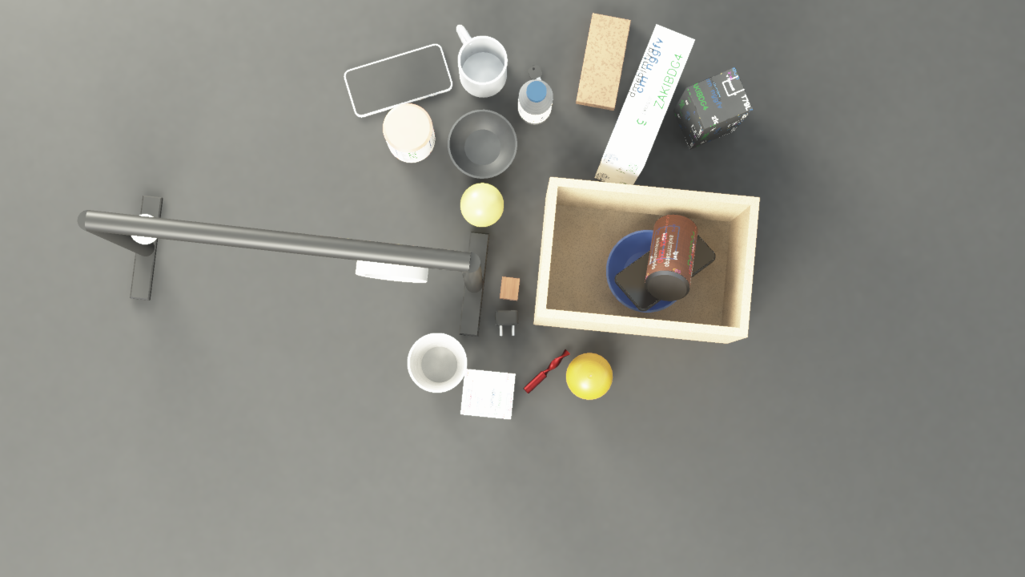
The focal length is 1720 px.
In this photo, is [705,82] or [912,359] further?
[912,359]

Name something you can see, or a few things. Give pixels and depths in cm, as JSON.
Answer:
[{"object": "box", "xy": [603, 62], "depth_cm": 266.8}]

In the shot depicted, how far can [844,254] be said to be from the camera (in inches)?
105.17

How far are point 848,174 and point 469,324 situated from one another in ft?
2.08

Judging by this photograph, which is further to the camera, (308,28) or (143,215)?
(308,28)

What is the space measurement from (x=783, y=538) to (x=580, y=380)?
401 millimetres

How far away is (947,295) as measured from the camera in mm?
2668

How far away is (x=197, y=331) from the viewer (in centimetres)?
265.5

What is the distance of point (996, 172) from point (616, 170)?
622mm

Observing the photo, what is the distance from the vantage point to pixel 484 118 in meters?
2.66

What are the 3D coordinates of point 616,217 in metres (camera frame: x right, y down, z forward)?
(0.161, -0.110, 2.670)

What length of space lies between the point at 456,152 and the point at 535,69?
0.597ft

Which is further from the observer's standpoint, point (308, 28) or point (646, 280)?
point (308, 28)

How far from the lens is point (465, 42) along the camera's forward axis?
258.4 centimetres

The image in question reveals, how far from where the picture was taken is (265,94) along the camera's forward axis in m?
2.68

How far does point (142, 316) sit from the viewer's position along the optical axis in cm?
265.6

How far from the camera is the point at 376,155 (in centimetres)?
267.7

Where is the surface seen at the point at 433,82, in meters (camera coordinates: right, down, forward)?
(-0.123, -0.321, 2.678)
